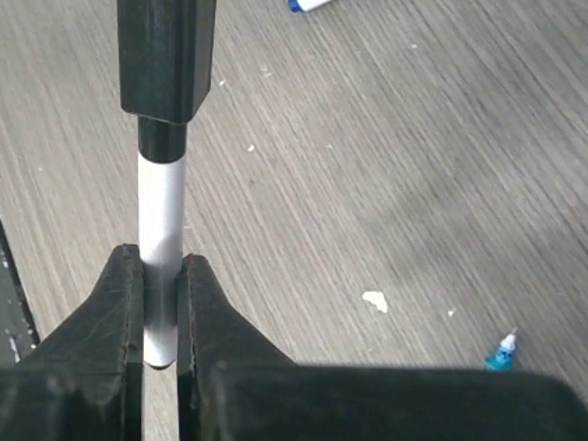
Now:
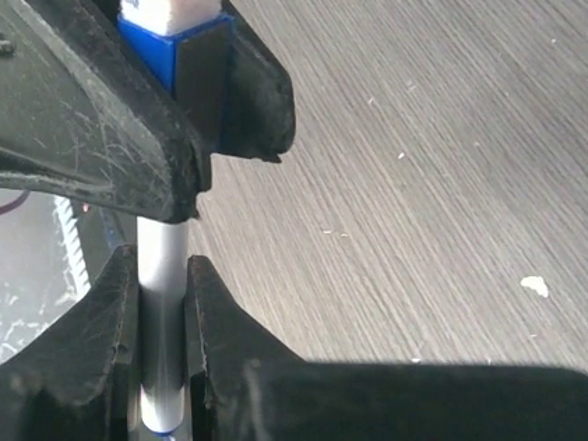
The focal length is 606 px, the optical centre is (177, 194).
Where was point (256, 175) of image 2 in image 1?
[94, 149]
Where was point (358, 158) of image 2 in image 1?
[205, 145]
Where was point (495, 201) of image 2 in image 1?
[343, 209]
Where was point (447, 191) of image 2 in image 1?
[296, 193]
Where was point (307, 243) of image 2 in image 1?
hidden
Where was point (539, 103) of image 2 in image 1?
[395, 112]
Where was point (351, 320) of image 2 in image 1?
hidden
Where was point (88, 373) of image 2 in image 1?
on the gripper
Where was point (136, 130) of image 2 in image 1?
moved
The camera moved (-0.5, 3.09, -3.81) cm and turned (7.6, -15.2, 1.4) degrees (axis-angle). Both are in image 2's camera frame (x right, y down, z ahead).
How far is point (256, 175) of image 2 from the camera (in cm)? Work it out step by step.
Match in image 1: (94, 149)
Lens distortion: small
Without the rotation = (94, 149) rotated by (-7.6, 15.2, -1.4) degrees = (256, 230)
Parallax in y = 230 − 175 = 55 px
Pixels from centre = 230 − 194 = 36 px
Depth = (focal length × move down − pixels from centre × move ahead) ÷ parallax = (606 × 3.09 − 36 × (-3.81)) ÷ 55 = (1872.54 − (-137.16)) ÷ 55 = 2009.7 ÷ 55 = 36.5 cm
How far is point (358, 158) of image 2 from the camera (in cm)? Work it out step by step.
Match in image 1: (205, 145)
Lens distortion: small
Without the rotation = (205, 145) rotated by (-7.6, 15.2, -1.4) degrees = (372, 223)
Parallax in y = 223 − 158 = 65 px
Pixels from centre = 223 − 194 = 29 px
Depth = (focal length × move down − pixels from centre × move ahead) ÷ parallax = (606 × 3.09 − 29 × (-3.81)) ÷ 65 = (1872.54 − (-110.49)) ÷ 65 = 1983.03 ÷ 65 = 30.5 cm
